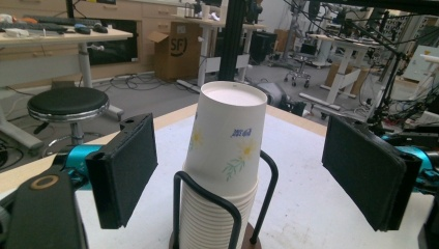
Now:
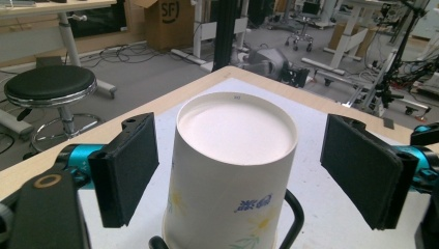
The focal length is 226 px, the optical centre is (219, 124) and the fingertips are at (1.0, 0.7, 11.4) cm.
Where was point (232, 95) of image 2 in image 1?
[232, 84]
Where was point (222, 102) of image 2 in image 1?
[225, 87]
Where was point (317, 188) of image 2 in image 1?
[300, 186]
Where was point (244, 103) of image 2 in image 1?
[238, 92]
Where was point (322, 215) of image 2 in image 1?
[303, 205]
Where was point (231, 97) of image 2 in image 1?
[231, 85]
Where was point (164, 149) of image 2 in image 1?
[164, 153]
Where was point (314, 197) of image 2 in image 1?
[297, 192]
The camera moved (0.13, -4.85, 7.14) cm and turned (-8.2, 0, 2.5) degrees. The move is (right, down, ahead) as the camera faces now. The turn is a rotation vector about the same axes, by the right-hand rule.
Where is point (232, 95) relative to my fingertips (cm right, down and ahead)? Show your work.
In image 1: (232, 84)
Lens distortion: small
With the camera's turn undone = (232, 84) rotated by (8.2, 0, -2.5) degrees = (230, 49)
Disparity in y = 49 - 95 = -46 px
Pixels from centre = 49 - 124 = -75 px
Depth = (focal length · move down - pixels from centre · move ahead) / disparity = (226 · (-4.85) - (-75) · 7.14) / (-46) = (-1096.1 - (-535.5)) / (-46) = -560.6 / (-46) = 12.2 cm
Right of the camera = (x - centre x) · depth / focal length = (232 - 219) · 12.2 / 226 = 0.7 cm
Down from the camera = (y - centre y) · depth / focal length = (95 - 124) · 12.2 / 226 = -1.6 cm
Offset = (right, down, depth) - fingertips = (0.7, -1.6, 12.2) - (1.0, 0.7, 11.4) = (-0.3, -2.3, 0.8) cm
Between the fingers? no
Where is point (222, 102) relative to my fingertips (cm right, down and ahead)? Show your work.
In image 1: (225, 87)
Lens distortion: small
With the camera's turn undone = (225, 87) rotated by (8.2, 0, -2.5) degrees = (223, 53)
Disparity in y = 53 - 102 = -49 px
Pixels from centre = 53 - 124 = -71 px
Depth = (focal length · move down - pixels from centre · move ahead) / disparity = (226 · (-4.85) - (-71) · 7.14) / (-49) = (-1096.1 - (-506.94)) / (-49) = -589.16 / (-49) = 12.0 cm
Right of the camera = (x - centre x) · depth / focal length = (222 - 219) · 12.0 / 226 = 0.2 cm
Down from the camera = (y - centre y) · depth / focal length = (102 - 124) · 12.0 / 226 = -1.2 cm
Offset = (right, down, depth) - fingertips = (0.2, -1.2, 12.0) - (1.0, 0.7, 11.4) = (-0.8, -1.9, 0.6) cm
Between the fingers? maybe
